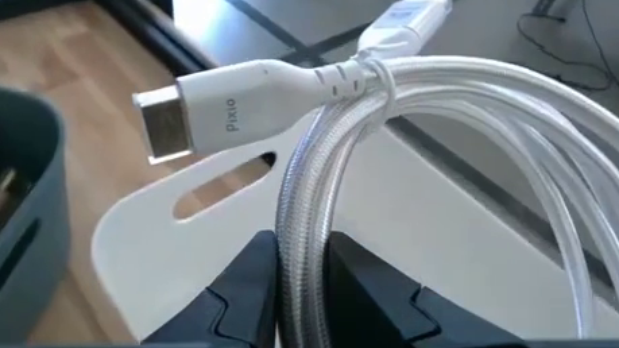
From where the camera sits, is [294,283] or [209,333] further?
[294,283]

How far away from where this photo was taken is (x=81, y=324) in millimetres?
199

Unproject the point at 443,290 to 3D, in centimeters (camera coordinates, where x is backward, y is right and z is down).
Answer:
(-21.5, 6.3, 5.5)

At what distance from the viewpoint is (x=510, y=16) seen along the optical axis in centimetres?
231.4

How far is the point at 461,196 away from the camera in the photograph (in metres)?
0.20

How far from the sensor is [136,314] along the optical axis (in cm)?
15.1

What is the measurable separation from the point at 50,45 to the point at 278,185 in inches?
9.33

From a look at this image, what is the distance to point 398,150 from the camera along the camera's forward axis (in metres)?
0.20

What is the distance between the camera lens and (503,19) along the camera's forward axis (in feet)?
7.49

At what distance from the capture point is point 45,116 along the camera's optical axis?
17.9 centimetres

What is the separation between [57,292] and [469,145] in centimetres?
165.9

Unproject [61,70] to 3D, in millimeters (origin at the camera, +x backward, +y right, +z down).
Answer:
(-310, -183, -76)

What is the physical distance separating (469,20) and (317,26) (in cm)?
78.6

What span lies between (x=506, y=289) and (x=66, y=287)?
206mm

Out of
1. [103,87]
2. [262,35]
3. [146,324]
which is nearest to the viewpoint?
[146,324]

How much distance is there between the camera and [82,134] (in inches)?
10.82

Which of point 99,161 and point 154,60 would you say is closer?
point 99,161
